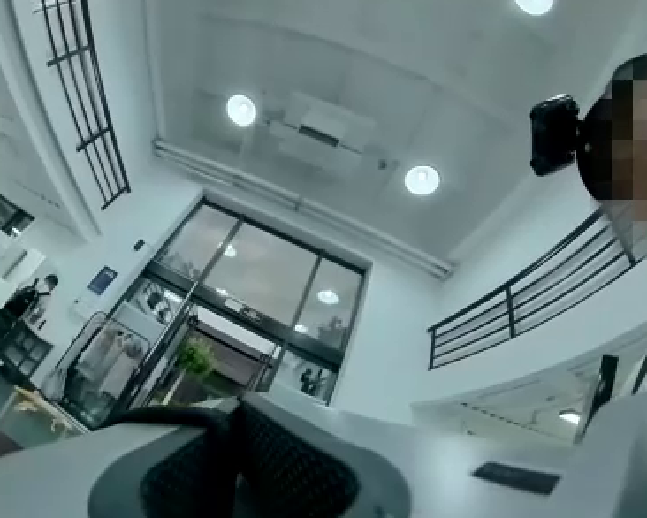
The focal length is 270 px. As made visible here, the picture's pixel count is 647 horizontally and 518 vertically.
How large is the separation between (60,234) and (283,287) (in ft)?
12.697

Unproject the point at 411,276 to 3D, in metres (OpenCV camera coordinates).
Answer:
(1.594, 0.318, 4.970)

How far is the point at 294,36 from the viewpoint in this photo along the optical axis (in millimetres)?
3393

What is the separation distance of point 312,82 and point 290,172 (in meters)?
1.705

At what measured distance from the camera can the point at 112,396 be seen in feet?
7.909

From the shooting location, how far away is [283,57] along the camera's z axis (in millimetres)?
3655

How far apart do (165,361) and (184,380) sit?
483 millimetres

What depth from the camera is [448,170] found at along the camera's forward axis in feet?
14.528

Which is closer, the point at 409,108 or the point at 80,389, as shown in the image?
the point at 80,389

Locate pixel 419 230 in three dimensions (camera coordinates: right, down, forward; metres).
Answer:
(1.898, -0.541, 5.337)

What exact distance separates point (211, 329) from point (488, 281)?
13.608ft

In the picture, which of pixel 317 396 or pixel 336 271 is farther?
pixel 336 271

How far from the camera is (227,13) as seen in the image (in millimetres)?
3132

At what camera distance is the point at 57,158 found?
1.997m

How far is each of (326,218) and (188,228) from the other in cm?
247.9

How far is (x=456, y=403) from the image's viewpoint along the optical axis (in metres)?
3.660

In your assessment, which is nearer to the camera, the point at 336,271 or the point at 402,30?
the point at 402,30

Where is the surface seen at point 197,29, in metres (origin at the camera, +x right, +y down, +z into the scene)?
(-1.894, -4.022, 3.336)

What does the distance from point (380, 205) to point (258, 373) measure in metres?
3.690

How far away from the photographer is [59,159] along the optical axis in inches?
80.09

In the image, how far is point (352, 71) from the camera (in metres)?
3.685
